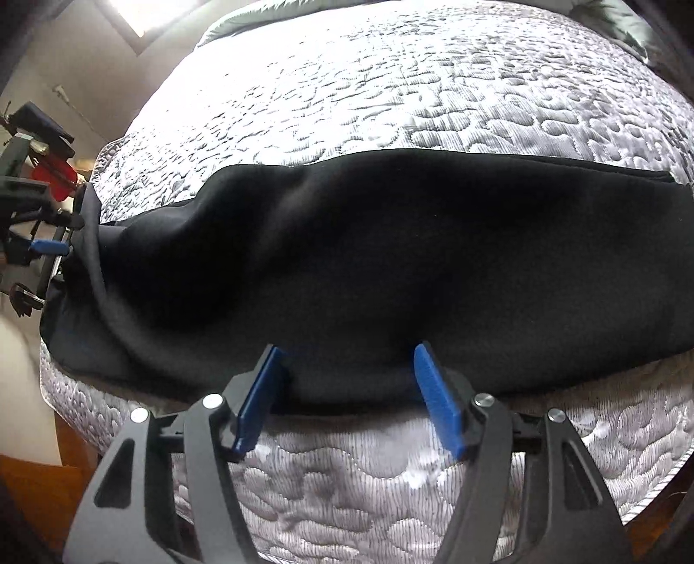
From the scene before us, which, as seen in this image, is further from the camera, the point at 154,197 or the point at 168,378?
the point at 154,197

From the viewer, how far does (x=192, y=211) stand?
140 millimetres

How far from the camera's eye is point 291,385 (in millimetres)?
118

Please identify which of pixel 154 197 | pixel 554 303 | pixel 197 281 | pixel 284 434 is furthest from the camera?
pixel 154 197

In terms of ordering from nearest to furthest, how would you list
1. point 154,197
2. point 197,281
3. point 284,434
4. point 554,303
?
point 554,303, point 284,434, point 197,281, point 154,197

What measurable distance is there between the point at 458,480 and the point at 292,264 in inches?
5.22

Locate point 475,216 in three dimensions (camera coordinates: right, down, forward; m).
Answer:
(0.060, -0.033, 0.114)

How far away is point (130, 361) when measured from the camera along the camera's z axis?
14.2cm

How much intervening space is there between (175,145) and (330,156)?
297 millimetres

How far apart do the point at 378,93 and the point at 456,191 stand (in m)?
0.134

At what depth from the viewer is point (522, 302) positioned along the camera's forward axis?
0.332ft

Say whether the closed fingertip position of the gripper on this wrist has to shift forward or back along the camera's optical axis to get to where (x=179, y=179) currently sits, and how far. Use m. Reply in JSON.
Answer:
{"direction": "forward", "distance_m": 0.103}

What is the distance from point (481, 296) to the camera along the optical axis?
108 millimetres

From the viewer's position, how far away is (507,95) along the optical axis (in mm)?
141

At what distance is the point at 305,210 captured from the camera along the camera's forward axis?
13.2cm

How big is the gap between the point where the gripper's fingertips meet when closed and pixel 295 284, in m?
0.046

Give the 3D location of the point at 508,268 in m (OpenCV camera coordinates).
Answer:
(0.073, -0.008, 0.107)

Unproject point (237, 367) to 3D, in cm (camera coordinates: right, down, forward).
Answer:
(-6.0, 4.4, 12.8)

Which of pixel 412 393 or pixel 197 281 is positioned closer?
pixel 412 393

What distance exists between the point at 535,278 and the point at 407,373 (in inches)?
2.92

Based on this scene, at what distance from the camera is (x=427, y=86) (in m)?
0.167

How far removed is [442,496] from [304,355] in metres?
0.095

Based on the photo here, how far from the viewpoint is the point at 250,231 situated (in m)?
0.141

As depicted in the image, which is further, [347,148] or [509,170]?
[347,148]

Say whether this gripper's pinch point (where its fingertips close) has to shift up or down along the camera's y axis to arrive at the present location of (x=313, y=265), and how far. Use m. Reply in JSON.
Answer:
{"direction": "up", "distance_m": 0.047}

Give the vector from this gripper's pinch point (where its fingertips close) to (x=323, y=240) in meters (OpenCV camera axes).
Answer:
(-0.014, -0.059, 0.001)

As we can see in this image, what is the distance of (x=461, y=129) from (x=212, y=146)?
0.245 meters
